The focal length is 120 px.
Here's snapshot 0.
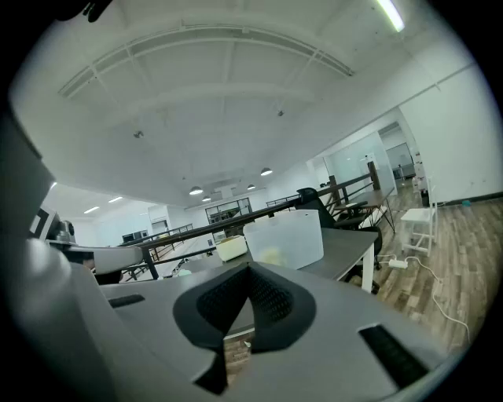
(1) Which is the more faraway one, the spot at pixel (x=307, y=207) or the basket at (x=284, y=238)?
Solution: the spot at pixel (x=307, y=207)
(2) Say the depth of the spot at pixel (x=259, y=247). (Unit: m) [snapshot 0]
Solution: roughly 0.484m
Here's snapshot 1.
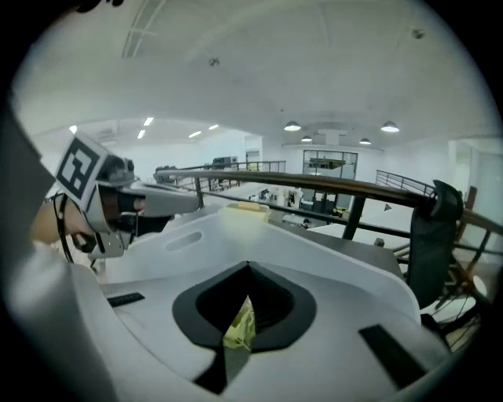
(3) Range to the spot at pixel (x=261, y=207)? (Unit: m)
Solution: roughly 0.548m
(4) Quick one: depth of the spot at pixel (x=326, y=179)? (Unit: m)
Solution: roughly 0.528m
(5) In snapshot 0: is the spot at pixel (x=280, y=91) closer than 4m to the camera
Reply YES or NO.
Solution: YES
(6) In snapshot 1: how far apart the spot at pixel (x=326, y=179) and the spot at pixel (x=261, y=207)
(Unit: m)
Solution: roughly 0.355m
